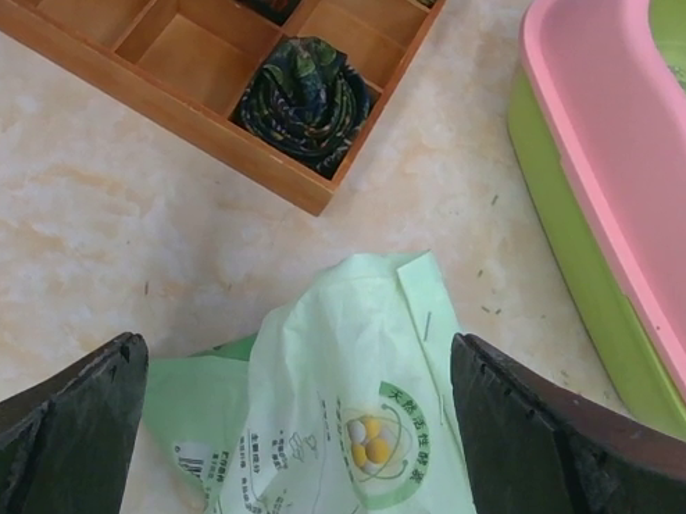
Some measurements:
How far left or right of the fingertips is the pale green bag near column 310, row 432? In cm, please.
0.6 centimeters right
Along the direction of approach, how far does the pale green bag lie ahead of the tips?
[A] 2.3 centimeters
[B] 3.3 centimeters
[C] 4.8 centimeters
B
